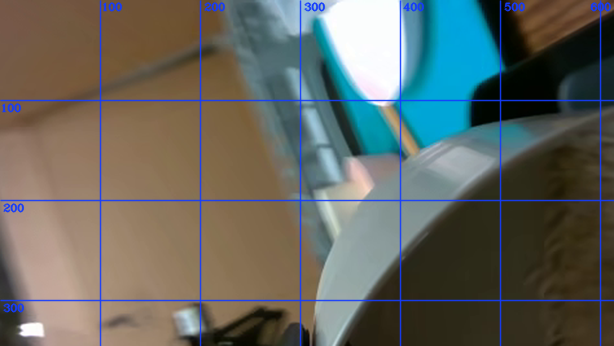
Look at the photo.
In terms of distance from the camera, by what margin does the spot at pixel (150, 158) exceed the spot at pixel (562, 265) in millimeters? Around 923 mm.
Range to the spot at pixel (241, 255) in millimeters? Around 1090 mm.
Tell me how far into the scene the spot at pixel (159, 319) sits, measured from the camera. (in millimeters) Around 1075 mm.
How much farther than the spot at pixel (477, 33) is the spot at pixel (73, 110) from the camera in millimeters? Around 801 mm.
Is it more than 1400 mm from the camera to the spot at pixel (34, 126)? No.
